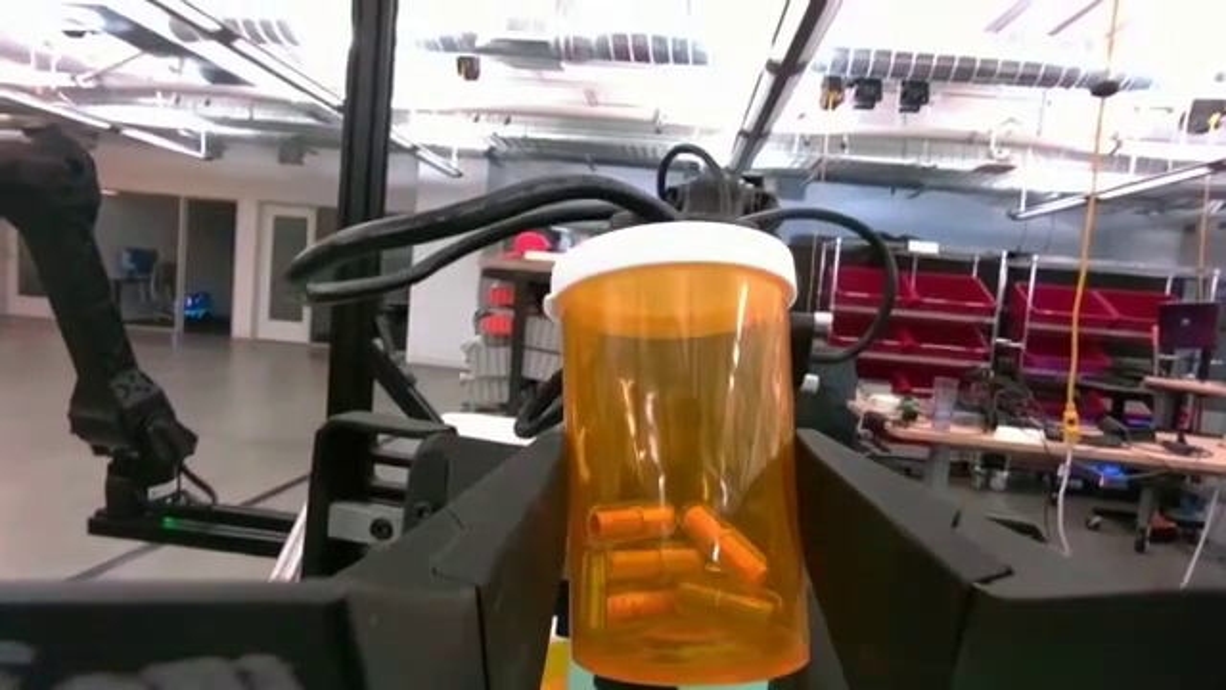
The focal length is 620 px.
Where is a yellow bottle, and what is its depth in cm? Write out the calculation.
Location: (675, 294)
Endpoints: (567, 458), (791, 450)
Size in pixels = √((791 - 567)² + (458 - 450)²) = 224 px
True size ≈ 3.3 cm
Distance = focal length · true size / size in pixels = 620 · 3.3 / 224 = 9.1 cm
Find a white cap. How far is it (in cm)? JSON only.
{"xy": [686, 240], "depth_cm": 8.9}
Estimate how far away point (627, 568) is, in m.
0.08
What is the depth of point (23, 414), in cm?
383.0
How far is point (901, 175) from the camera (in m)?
4.96
